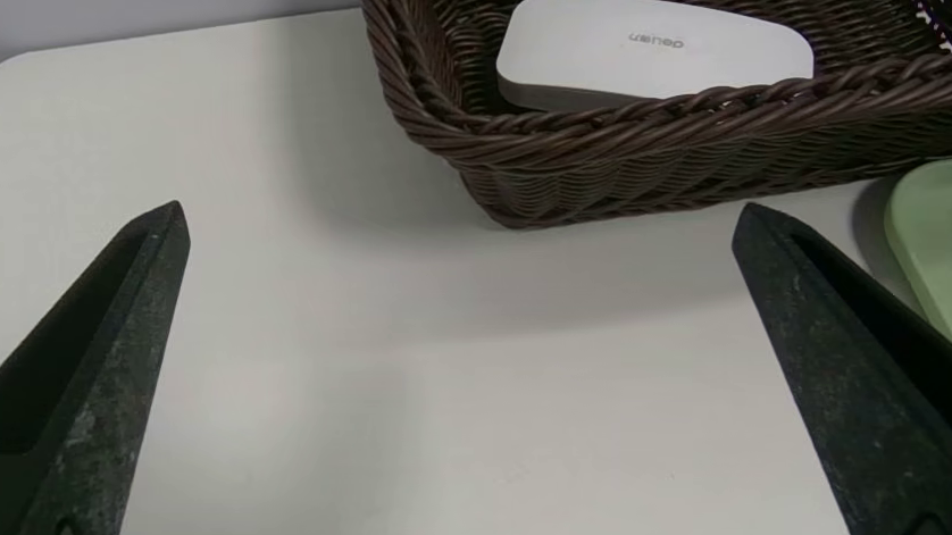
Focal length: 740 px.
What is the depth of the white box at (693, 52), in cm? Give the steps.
Real size ≈ 13.1 cm
Endpoints: (499, 52), (812, 52)
Apparent size = 812 - 499 = 313 px
Depth = focal length · real size / apparent size = 740 · 13.1 / 313 = 31.0 cm
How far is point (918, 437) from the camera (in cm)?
7.6
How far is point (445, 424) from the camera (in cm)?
27.4
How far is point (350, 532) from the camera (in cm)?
25.7
